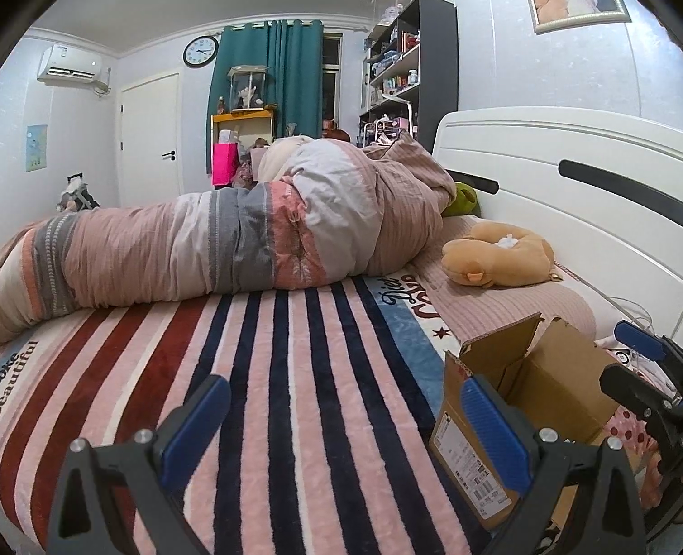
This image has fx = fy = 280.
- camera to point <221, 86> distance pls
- Around 216.6 cm
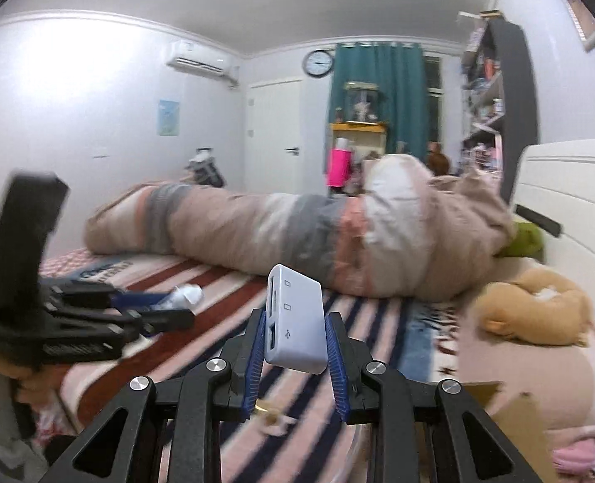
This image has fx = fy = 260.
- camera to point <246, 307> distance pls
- Around 62.6 cm
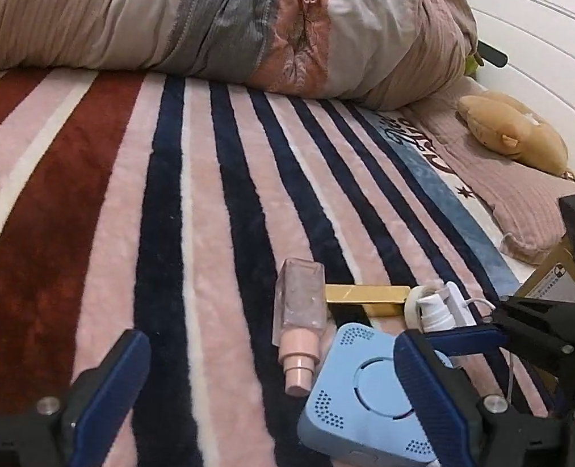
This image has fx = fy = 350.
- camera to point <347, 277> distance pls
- Around 28.2 cm
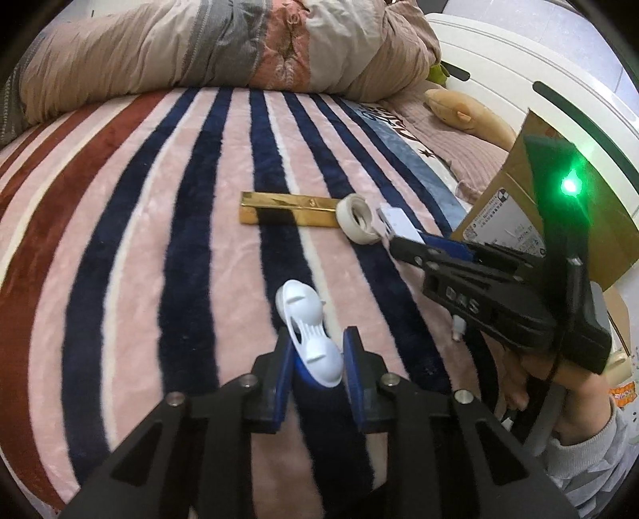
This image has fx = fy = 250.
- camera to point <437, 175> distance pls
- Around 35.9 cm
